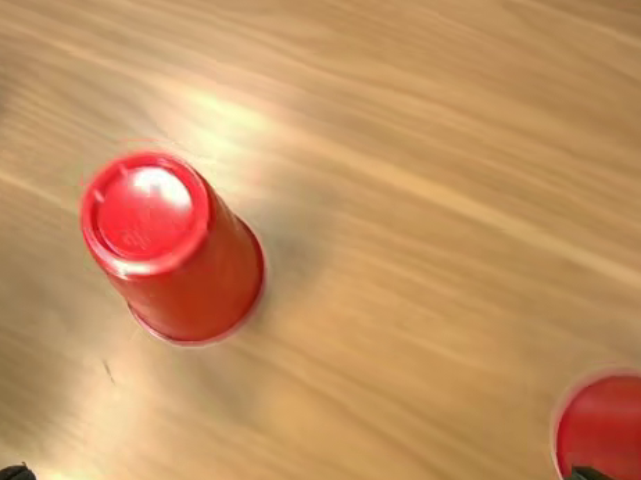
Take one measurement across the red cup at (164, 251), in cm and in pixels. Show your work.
Actual size ≈ 6.7 cm
Endpoints: (120, 292), (221, 201)
Apparent size = √((221 − 120)² + (292 − 201)²) = 136 px
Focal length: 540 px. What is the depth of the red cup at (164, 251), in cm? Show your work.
Distance = focal length × actual size ÷ apparent size = 540 × 6.7 ÷ 136 = 26.6 cm
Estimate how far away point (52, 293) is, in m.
0.358
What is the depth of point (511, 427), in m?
0.336
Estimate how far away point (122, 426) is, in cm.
34.0
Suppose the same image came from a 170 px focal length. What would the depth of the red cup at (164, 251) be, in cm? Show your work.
Distance = focal length × actual size ÷ apparent size = 170 × 6.7 ÷ 136 = 8.4 cm
